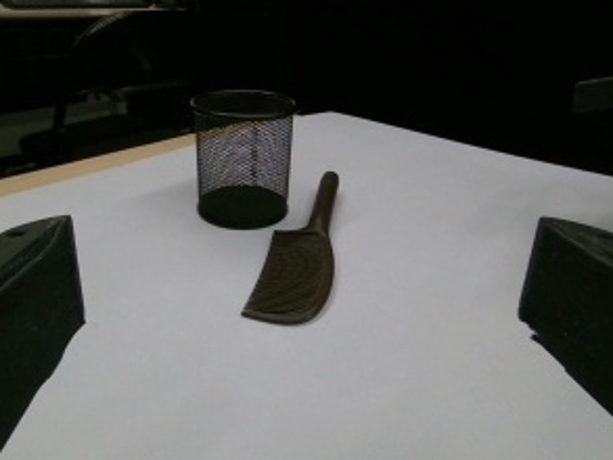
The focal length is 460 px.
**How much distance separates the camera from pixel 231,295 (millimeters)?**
Roughly 304 millimeters from the viewpoint.

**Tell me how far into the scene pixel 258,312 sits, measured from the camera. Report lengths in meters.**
About 0.286 meters from the camera.

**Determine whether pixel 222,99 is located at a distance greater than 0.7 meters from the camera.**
No

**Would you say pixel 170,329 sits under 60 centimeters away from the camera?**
Yes

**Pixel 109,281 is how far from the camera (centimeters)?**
That's 30.5 centimeters.

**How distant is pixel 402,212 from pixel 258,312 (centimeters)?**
Just about 20.9 centimeters.

